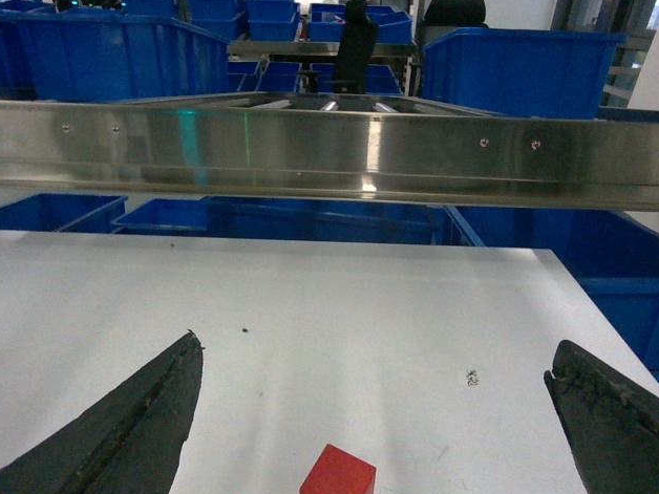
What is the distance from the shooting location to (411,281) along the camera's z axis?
49.4 cm

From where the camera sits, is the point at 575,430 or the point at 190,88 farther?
the point at 190,88

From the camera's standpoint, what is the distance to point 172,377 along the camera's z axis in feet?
0.27

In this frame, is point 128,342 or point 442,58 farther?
point 442,58

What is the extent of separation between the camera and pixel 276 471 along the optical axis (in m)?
0.29

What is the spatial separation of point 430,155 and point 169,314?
32.9cm

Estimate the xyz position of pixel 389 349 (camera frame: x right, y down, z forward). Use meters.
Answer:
(0.057, 0.097, 0.393)

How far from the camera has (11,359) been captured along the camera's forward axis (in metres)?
0.38

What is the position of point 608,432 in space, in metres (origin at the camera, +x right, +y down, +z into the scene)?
(0.054, 0.036, 0.078)

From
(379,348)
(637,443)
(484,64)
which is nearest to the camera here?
(637,443)

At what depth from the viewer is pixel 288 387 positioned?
0.35m

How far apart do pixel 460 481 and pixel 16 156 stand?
57.1 centimetres

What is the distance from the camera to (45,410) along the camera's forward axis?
13.13 inches

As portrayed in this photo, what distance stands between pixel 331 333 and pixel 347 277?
0.331 ft

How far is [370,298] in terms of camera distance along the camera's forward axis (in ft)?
1.52

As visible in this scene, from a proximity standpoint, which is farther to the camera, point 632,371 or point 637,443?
point 632,371

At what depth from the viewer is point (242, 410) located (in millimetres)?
331

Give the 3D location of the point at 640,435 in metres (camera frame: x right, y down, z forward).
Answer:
(0.055, 0.034, 0.073)

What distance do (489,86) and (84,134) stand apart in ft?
2.59

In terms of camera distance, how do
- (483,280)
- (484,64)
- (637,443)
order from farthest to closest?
(484,64) > (483,280) > (637,443)

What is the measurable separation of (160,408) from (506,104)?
39.34 inches

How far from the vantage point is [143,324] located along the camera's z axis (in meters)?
0.42

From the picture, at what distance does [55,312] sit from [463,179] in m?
0.46
